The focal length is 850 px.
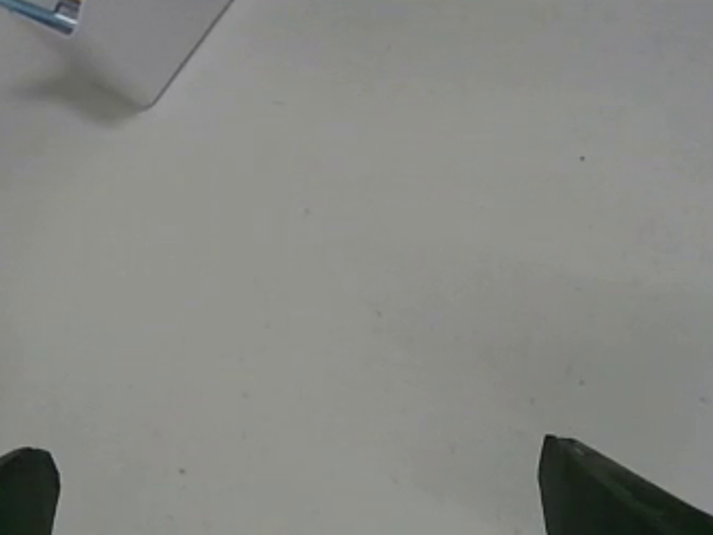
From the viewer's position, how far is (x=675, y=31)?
1.285 feet

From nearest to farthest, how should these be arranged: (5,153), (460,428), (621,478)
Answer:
1. (621,478)
2. (460,428)
3. (5,153)

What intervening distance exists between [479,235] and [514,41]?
4.26 inches

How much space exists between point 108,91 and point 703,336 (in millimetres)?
420

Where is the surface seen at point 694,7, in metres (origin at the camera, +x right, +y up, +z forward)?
(0.150, 0.115, 0.393)

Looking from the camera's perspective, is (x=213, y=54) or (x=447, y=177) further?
(x=213, y=54)

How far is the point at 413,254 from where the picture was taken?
1.313ft

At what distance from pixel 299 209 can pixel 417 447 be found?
6.00 inches

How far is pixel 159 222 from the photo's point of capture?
1.619 ft

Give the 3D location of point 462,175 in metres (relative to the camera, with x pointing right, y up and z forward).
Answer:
(0.050, 0.043, 0.409)

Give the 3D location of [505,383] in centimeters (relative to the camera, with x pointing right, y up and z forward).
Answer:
(6.1, -4.8, 34.8)

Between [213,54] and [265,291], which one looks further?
[213,54]

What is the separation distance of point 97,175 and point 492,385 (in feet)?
1.03

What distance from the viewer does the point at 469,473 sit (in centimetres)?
33.7

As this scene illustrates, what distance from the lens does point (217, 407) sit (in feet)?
1.35

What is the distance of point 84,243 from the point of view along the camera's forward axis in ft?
1.70

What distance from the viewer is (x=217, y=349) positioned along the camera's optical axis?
1.407 ft

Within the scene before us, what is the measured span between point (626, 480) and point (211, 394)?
320 mm

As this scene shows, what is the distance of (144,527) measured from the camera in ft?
1.30

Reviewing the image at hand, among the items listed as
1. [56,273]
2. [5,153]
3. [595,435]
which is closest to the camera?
[595,435]

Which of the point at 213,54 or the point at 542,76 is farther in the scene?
the point at 213,54

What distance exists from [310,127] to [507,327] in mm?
175

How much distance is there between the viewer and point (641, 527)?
0.10 metres
